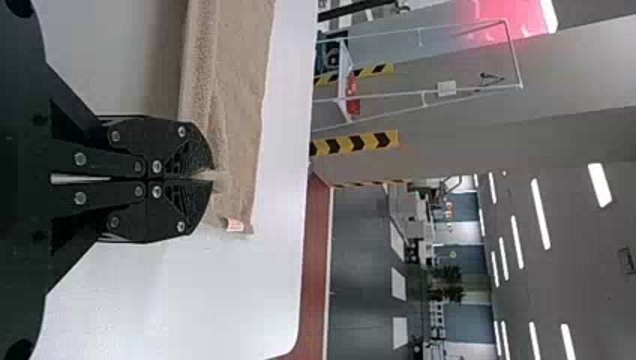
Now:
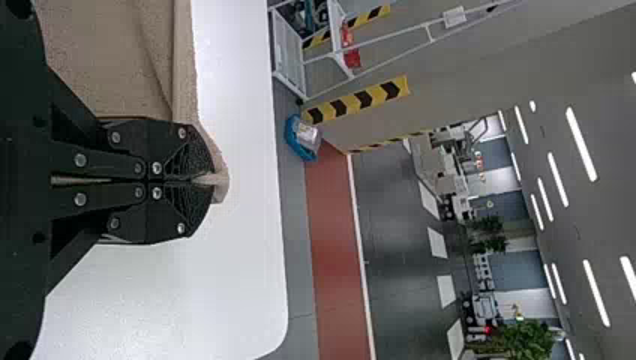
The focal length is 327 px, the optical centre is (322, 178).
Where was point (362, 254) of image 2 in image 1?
[329, 284]
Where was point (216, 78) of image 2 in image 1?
[280, 149]
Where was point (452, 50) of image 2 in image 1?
[441, 117]
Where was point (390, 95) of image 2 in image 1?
[381, 144]
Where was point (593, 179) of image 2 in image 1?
[546, 247]
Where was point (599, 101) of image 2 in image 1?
[559, 178]
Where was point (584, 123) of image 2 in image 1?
[545, 196]
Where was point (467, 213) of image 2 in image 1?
[430, 259]
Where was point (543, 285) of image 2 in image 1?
[491, 341]
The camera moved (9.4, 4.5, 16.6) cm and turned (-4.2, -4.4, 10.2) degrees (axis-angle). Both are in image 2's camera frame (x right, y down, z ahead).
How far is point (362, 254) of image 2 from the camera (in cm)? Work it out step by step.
Same point in image 1: (329, 284)
Lens distortion: small
Corrected for the turn = (329, 284) rotated by (4.2, 4.4, -10.2) degrees = (370, 254)
Shift in x = 370 - 362 = 8 px, too small to triangulate
Depth ~ 292.9 cm
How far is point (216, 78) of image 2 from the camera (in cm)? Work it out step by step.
Same point in image 1: (280, 149)
Lens distortion: small
Corrected for the turn = (280, 149) rotated by (4.2, 4.4, -10.2) degrees = (298, 131)
Shift in x = 298 - 216 = 82 px
Pixels from centre = 298 - 322 = -24 px
Depth = (focal length * move right - pixels from centre * move ahead) / shift = (327 * 9.4 - (-24) * 16.6) / 82 = (3073.8 - (-398.4)) / 82 = 3472.2 / 82 = 42.3 cm
